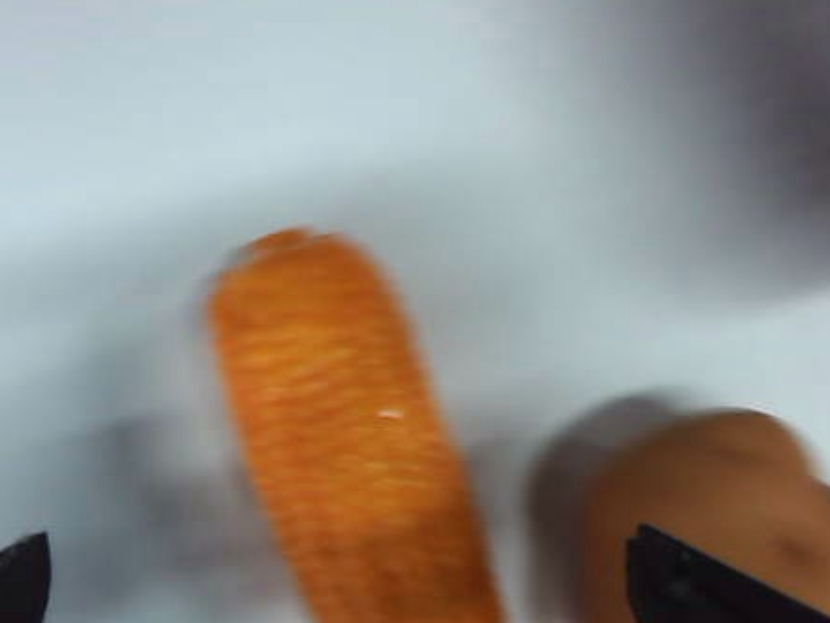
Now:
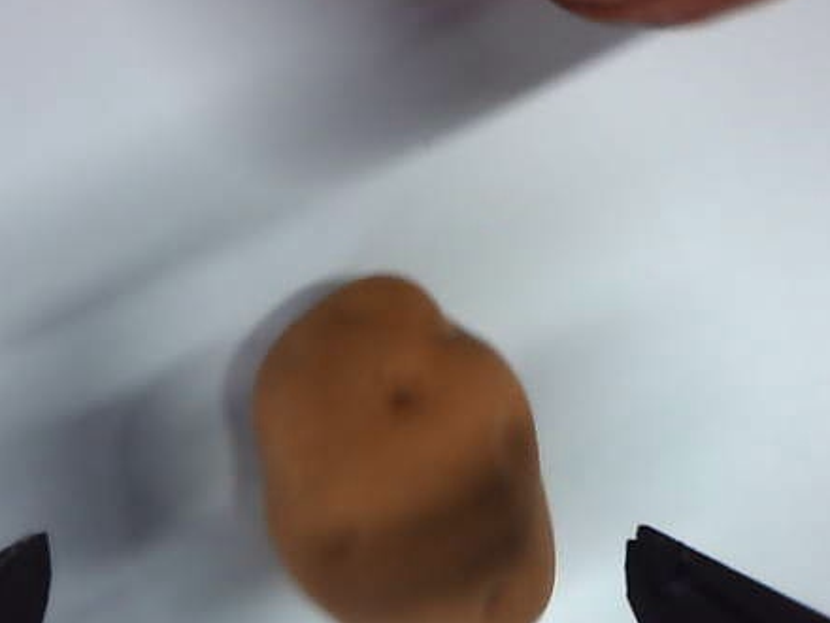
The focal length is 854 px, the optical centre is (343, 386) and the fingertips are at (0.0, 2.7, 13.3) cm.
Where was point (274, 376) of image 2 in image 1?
[627, 490]
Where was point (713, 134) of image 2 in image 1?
out of view
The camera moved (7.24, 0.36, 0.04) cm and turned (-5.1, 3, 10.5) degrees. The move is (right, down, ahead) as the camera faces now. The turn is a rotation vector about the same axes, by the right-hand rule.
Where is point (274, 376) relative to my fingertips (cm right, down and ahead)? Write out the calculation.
Same point in image 1: (627, 490)
Lens distortion: small
Without the rotation = (627, 490) rotated by (5.1, -3, -10.5) degrees = (584, 365)
Parallax in x = 584 - 274 = 310 px
Pixels from centre = 584 - 343 = 241 px
Depth = (focal length · move right - pixels from centre · move ahead) / parallax = (854 · 7.24 - 241 · 0.04) / 310 = (6182.96 - 9.64) / 310 = 6173.32 / 310 = 19.9 cm
Right of the camera = (x - centre x) · depth / focal length = (274 - 343) · 19.9 / 854 = -1.6 cm
Down from the camera = (y - centre y) · depth / focal length = (376 - 386) · 19.9 / 854 = -0.2 cm
From the fingertips = (right, down, depth) - fingertips = (-1.6, -0.2, 19.9) - (0.0, 2.7, 13.3) = (-1.6, -2.9, 6.6) cm
Is that point where the fingertips would close? no
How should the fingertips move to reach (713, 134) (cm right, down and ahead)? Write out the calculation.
Same point in image 1: out of view, so can't triangulate
Estimated depth ≈ 26.3 cm
Right of the camera = (x - centre x) · depth / focal length = (713 - 343) · 26.3 / 854 = 11.4 cm
Down from the camera = (y - centre y) · depth / focal length = (134 - 386) · 26.3 / 854 = -7.8 cm
From the fingertips = (right, down, depth) - fingertips = (11.4, -7.8, 26.3) - (0.0, 2.7, 13.3) = (11.4, -10.5, 13.0) cm
Is that point where the fingertips would close? no
